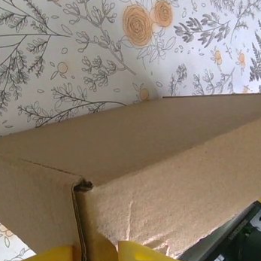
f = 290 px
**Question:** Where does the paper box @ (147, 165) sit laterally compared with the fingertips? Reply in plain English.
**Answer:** The left-right offset of the paper box @ (147, 165) with respect to the end effector is 1.7 cm right.

